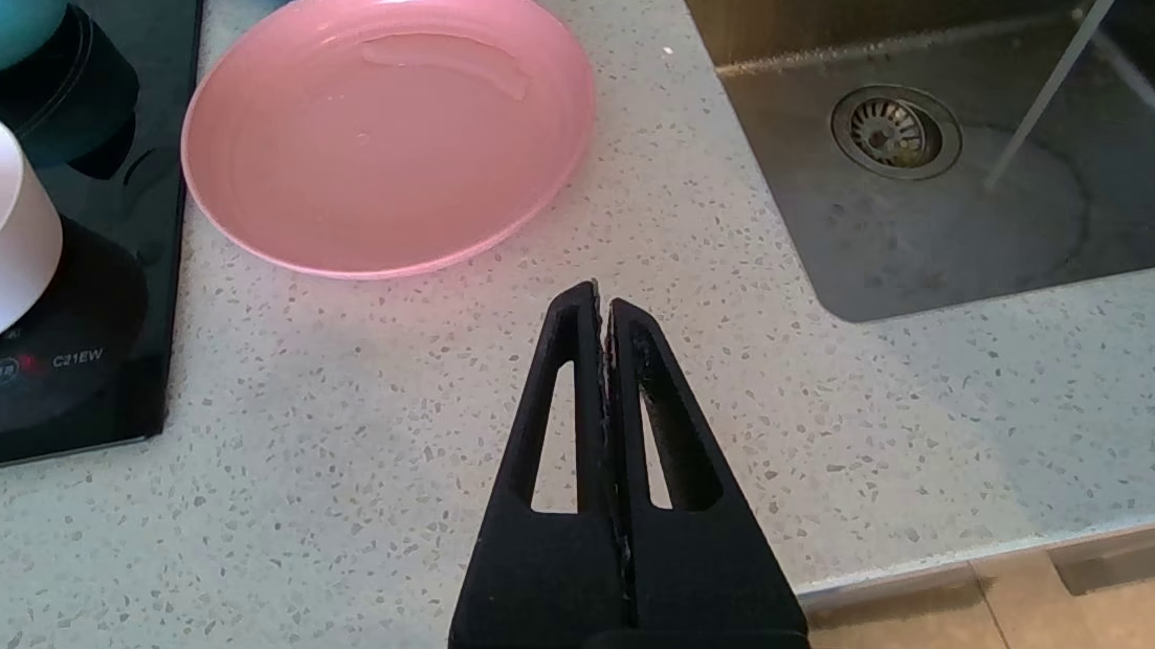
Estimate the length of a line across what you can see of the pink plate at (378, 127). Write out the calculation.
Physical size ≈ 20.0 cm
Endpoints: (182, 149), (593, 103)
Size in pixels = √((593 − 182)² + (149 − 103)²) = 414 px
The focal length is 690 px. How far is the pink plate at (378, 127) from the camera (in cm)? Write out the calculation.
Depth = focal length × physical size / size in pixels = 690 × 20.0 / 414 = 33.3 cm
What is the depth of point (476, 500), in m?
0.267
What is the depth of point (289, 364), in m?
0.299
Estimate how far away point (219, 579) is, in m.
0.260
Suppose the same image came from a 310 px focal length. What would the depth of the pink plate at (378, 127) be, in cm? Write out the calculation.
Depth = focal length × physical size / size in pixels = 310 × 20.0 / 414 = 15.0 cm
